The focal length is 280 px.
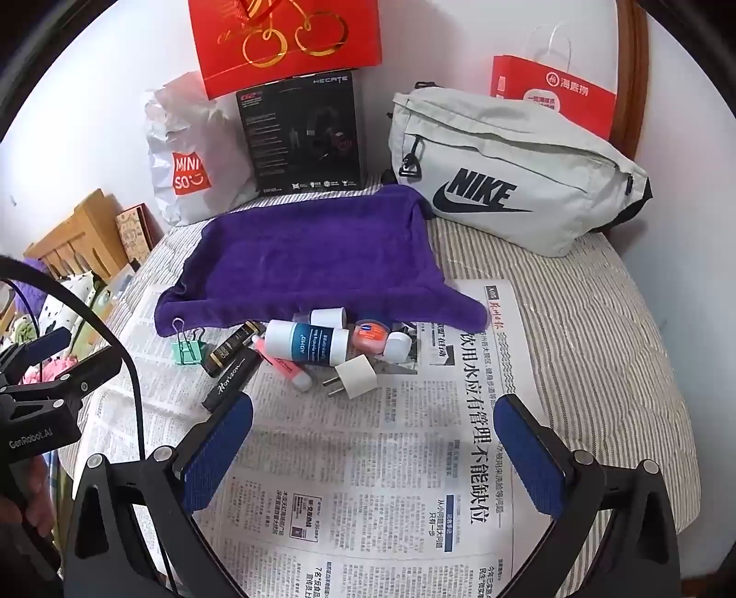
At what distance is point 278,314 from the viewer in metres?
0.29

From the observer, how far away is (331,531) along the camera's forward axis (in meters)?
0.17

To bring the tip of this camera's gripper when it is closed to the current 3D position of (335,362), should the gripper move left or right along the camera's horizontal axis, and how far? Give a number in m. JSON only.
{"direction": "left", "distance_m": 0.035}

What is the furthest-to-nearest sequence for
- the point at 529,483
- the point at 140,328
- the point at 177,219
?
the point at 177,219, the point at 140,328, the point at 529,483

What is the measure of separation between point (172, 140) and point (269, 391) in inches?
16.70

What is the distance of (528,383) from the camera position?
0.23 m

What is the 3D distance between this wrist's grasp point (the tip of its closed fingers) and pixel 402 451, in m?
0.11

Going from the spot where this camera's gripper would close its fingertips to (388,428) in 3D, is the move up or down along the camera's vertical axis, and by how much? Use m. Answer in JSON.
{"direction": "down", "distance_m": 0.059}

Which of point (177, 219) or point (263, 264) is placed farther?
point (177, 219)

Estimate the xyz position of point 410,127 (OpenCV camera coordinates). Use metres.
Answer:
(0.053, -0.272, 0.349)

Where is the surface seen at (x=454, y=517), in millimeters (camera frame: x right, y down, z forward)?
(62, 157, 170)

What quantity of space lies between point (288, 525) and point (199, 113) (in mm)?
571

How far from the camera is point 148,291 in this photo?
1.169 feet

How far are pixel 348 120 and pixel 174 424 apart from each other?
49.2cm

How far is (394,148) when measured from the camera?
0.39 metres

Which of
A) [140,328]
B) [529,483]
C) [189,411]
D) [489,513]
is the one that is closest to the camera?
[529,483]

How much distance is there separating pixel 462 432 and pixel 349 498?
107mm

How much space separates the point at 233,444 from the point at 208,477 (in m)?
0.02

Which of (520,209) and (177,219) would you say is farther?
(177,219)

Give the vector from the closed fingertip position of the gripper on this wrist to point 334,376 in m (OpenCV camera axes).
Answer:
(-0.038, 0.023, 0.131)

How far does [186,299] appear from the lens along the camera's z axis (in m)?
0.31

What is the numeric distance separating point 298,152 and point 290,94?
11.6 centimetres

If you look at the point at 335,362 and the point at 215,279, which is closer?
the point at 335,362

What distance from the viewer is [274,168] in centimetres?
46.4

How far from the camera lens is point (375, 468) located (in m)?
0.20

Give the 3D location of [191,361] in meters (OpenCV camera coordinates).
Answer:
(-0.208, 0.055, 0.271)

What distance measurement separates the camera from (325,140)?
0.42 metres
